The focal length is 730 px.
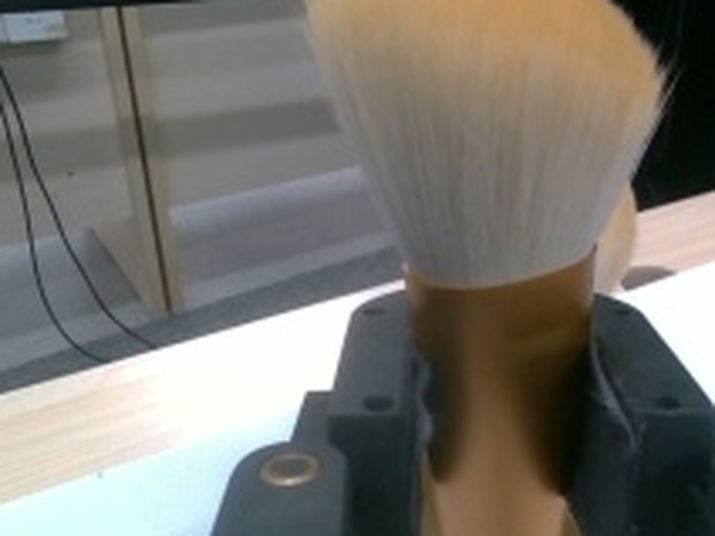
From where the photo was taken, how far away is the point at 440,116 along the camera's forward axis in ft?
0.24

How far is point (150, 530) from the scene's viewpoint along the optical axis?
27.5cm

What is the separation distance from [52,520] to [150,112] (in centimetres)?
118.0

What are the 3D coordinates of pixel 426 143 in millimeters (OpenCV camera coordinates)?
(7, -12, 74)

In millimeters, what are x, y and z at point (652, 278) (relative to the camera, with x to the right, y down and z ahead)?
(194, 7, 465)

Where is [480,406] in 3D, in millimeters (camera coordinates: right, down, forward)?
(14, 16, 83)

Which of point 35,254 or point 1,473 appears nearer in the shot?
point 1,473

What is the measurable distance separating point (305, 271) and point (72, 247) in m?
0.53

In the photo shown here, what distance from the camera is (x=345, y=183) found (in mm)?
1676

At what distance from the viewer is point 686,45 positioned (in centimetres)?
131.4

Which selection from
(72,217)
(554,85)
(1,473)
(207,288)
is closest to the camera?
(554,85)

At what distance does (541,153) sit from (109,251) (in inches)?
57.38

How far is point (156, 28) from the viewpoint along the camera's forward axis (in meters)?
1.31

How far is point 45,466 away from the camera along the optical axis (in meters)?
0.33

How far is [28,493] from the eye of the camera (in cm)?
31.6

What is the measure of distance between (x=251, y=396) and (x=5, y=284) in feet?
4.37

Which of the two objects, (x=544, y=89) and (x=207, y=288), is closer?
(x=544, y=89)

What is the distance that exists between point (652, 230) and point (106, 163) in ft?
3.49

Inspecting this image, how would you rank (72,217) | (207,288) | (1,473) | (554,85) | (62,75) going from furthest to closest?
1. (207,288)
2. (72,217)
3. (62,75)
4. (1,473)
5. (554,85)

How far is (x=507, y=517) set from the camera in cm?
8.9

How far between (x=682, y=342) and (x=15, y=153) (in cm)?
115.6

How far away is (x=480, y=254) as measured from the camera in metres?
0.08

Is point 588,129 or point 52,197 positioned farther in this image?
point 52,197
